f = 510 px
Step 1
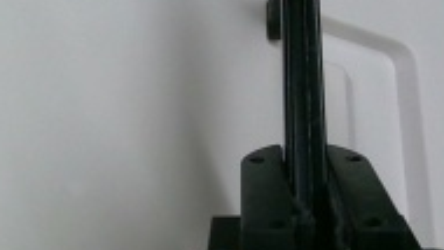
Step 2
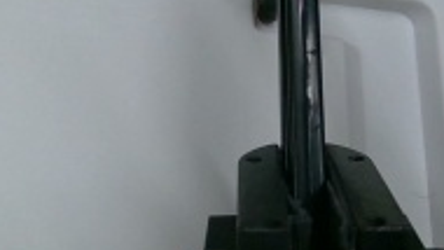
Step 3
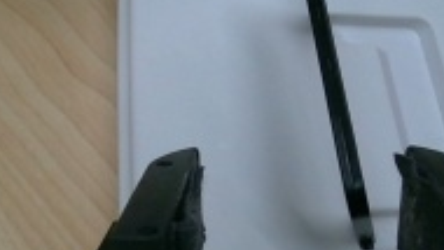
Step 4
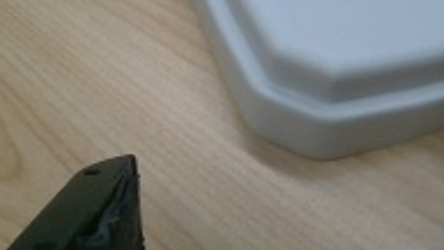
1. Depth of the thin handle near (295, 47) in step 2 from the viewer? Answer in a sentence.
In camera coordinates, the thin handle near (295, 47) in step 2 has a depth of 3.8 inches.
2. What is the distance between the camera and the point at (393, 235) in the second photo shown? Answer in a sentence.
The distance from the camera to the point at (393, 235) in the second photo shown is 2.8 inches.
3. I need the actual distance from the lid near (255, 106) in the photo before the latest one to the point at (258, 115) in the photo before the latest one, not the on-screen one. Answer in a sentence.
Going straight from the lid near (255, 106) in the photo before the latest one to the point at (258, 115) in the photo before the latest one covers 0.2 inches.
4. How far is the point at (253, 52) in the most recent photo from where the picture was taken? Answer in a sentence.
The range from the camera to the point at (253, 52) in the most recent photo is 5.2 inches.
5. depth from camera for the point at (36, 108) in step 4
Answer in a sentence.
From the lens, the point at (36, 108) in step 4 is about 5.8 inches away.
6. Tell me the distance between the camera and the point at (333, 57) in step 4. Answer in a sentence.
The camera is separated from the point at (333, 57) in step 4 by 4.7 inches.
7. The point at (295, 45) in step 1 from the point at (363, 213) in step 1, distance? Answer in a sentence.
distance from the point at (295, 45) in step 1 to the point at (363, 213) in step 1 is roughly 1.8 inches
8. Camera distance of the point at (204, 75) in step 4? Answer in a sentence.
Looking through the camera, the point at (204, 75) in step 4 is about 6.0 inches away.
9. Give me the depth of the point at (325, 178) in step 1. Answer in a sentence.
The photo places the point at (325, 178) in step 1 at a depth of 3.7 inches.
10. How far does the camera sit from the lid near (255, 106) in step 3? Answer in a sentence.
The lid near (255, 106) in step 3 sits 8.6 inches from the camera.
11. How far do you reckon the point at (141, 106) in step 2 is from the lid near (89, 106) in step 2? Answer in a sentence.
The point at (141, 106) in step 2 and the lid near (89, 106) in step 2 are 0.6 inches apart.
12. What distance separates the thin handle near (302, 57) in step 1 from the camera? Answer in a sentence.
The thin handle near (302, 57) in step 1 is at a depth of 4.2 inches.
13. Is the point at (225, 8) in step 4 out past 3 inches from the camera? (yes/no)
Yes
